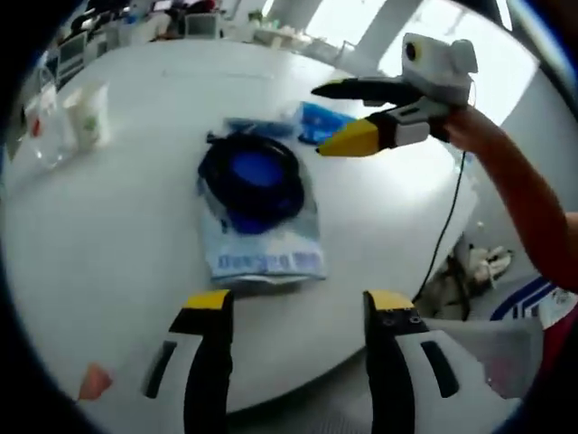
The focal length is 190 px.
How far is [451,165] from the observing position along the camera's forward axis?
93.4 cm

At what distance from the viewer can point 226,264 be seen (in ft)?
0.434

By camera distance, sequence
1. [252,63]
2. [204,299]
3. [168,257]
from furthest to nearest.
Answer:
[252,63] > [168,257] > [204,299]

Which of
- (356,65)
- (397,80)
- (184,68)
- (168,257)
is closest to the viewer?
(168,257)

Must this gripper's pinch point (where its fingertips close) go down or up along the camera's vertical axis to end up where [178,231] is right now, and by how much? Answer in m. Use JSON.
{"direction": "up", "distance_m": 0.033}

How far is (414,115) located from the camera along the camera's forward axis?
0.393 feet

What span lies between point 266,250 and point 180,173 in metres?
0.127

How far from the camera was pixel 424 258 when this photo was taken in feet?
0.866

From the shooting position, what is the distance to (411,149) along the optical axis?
56.8 cm

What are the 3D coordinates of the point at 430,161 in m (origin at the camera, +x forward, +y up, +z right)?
(0.631, 0.210, 0.552)

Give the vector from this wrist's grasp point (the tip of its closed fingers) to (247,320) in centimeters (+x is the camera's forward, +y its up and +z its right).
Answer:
(0.7, -3.5, -3.7)

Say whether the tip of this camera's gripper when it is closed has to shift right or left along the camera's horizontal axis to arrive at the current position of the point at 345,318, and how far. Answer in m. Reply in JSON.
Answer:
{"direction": "right", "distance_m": 0.050}

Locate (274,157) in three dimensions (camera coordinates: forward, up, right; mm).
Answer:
(223, 66, -27)

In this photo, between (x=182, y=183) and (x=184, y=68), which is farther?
(x=184, y=68)

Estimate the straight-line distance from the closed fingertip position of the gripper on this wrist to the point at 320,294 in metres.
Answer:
0.057

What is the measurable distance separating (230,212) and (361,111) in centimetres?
58.0

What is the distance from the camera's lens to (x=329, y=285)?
0.581 feet

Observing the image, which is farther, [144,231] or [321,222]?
[321,222]

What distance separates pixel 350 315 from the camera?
0.547 feet

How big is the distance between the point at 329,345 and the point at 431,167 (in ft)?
2.330

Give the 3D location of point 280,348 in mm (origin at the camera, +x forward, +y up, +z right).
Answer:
(127, -111, -13)

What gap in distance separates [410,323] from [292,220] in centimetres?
14.7

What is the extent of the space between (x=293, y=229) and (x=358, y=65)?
61.47 inches

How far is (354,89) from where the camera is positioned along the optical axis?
0.656 ft

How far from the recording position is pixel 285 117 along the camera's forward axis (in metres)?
0.320

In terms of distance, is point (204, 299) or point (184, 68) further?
point (184, 68)

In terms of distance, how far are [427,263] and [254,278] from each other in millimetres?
287
